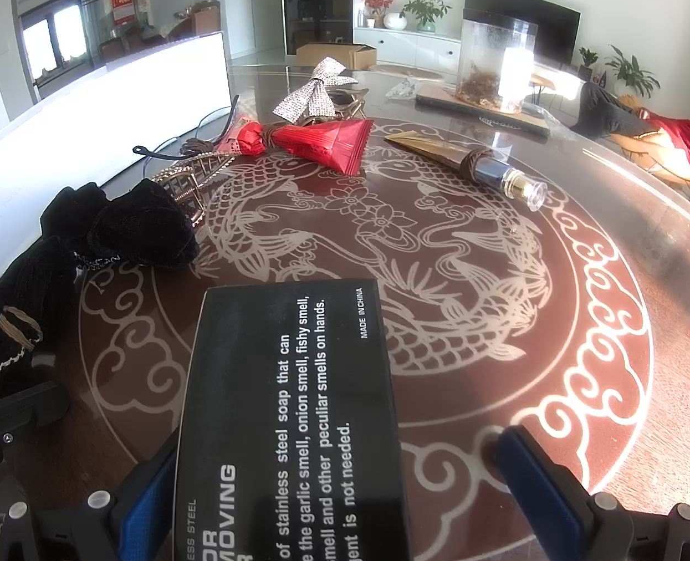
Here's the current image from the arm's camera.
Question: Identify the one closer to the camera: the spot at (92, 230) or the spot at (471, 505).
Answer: the spot at (471, 505)

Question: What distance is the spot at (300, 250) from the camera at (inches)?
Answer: about 6.8 in

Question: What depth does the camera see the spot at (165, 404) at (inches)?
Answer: about 4.6 in

